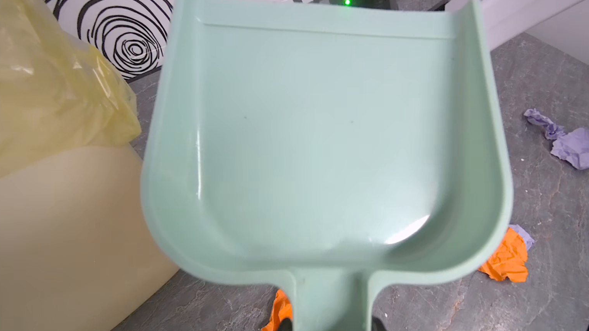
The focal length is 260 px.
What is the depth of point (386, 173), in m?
0.13
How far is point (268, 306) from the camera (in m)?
0.29
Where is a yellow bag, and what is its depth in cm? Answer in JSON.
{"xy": [50, 100], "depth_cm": 12.6}
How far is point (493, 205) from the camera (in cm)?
10.3
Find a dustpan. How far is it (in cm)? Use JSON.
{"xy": [328, 183], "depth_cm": 12.3}
